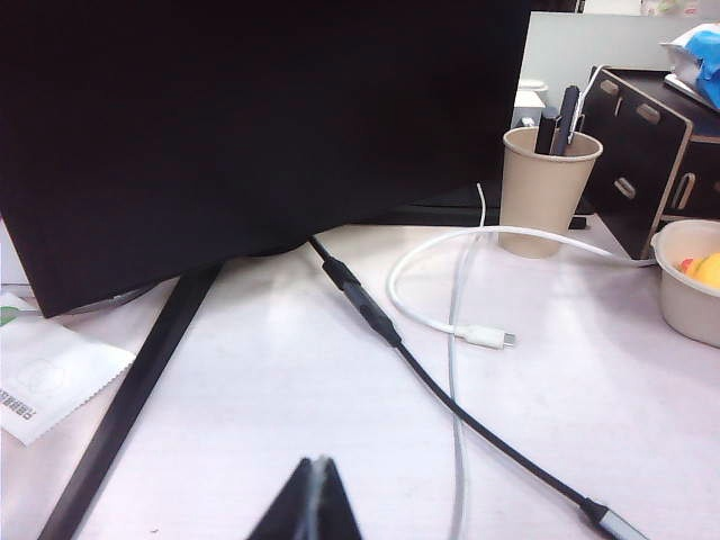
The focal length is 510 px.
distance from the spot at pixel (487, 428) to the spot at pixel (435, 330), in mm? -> 87
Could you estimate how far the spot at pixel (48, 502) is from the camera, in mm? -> 240
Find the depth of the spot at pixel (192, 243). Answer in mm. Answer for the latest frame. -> 318
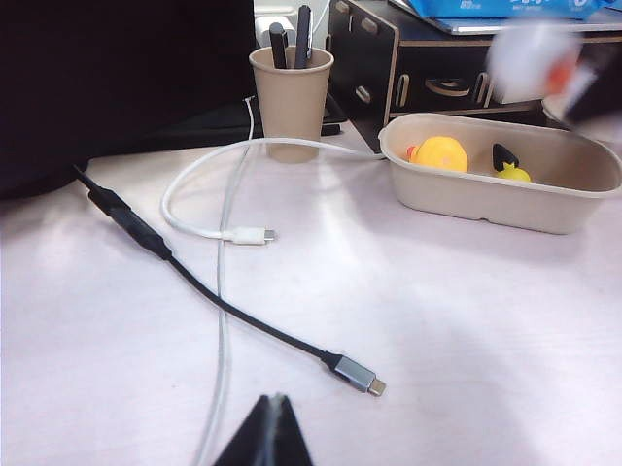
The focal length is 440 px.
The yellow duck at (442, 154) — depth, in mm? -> 376
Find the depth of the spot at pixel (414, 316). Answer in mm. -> 279
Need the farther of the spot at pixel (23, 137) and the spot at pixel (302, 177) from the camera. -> spot at pixel (302, 177)
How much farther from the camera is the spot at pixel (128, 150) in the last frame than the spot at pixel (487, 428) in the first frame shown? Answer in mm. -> 153
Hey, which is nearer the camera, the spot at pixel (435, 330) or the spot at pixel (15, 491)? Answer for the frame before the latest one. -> spot at pixel (15, 491)
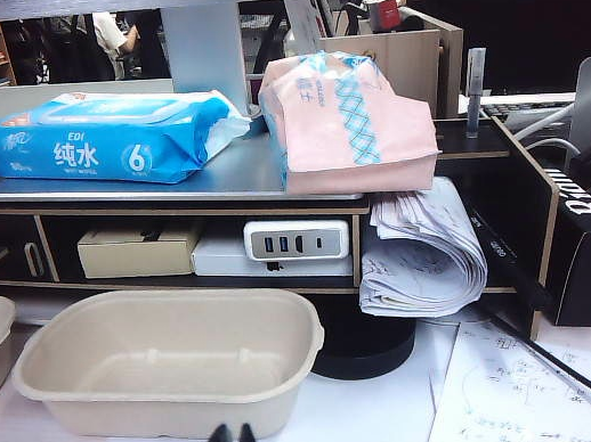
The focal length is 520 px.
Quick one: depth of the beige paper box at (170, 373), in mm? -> 373
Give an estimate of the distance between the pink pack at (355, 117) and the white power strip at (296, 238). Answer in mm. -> 96
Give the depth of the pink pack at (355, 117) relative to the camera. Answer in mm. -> 353
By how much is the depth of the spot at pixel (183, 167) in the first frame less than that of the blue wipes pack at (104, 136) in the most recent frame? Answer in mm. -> 103
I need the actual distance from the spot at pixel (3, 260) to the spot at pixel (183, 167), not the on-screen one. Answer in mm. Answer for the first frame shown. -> 233
